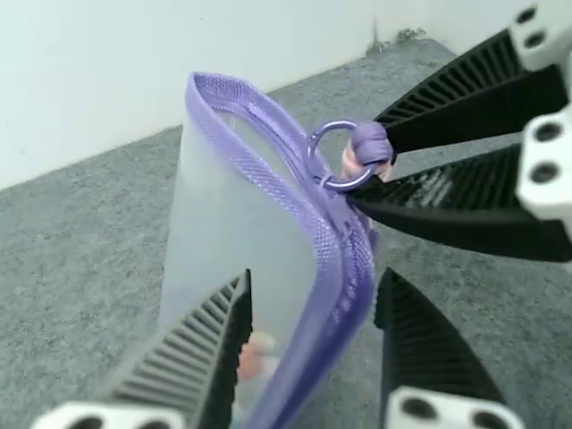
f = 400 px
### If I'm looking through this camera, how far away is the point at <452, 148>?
49.3 centimeters or so.

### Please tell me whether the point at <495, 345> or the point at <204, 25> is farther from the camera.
The point at <204, 25> lies farther out.

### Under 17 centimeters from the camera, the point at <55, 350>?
No

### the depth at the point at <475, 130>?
I'd say 13.4 centimeters.

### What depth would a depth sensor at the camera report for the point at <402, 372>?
Somewhere near 8.5 centimeters.

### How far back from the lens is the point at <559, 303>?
I'd estimate 33.7 centimeters.

